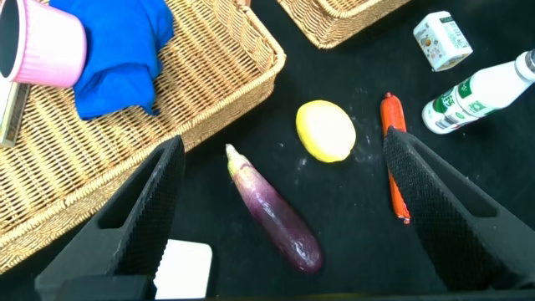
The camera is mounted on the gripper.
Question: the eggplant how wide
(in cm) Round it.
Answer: 4 centimetres wide.

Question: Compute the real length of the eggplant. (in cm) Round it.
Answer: My estimate is 17 centimetres.

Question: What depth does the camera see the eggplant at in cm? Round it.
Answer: Looks like 29 centimetres.

